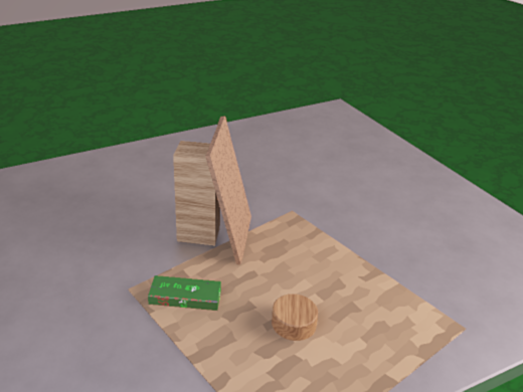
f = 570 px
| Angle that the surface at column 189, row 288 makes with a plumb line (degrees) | 90 deg |
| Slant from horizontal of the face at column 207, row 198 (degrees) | 90 deg |
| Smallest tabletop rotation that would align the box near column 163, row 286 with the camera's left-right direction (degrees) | 3 deg |
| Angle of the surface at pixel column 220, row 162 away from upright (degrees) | 14 deg |
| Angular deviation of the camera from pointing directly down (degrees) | 56 deg |
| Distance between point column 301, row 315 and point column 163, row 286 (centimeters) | 17.7 centimetres |
